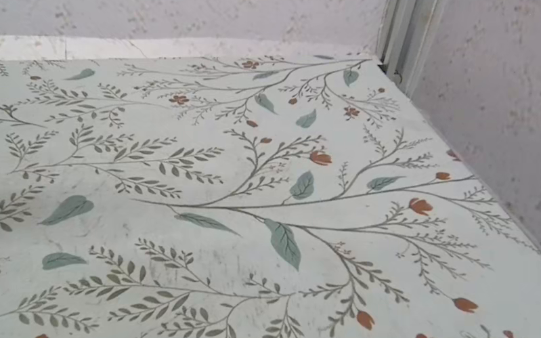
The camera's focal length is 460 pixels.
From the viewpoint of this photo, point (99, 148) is 31 centimeters away.
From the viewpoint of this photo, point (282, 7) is 48 centimeters away.
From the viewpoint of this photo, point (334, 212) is 29 centimeters away.
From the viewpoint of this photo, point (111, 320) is 20 centimeters away.
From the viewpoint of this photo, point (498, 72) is 40 centimeters away.
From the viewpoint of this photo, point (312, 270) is 25 centimeters away.
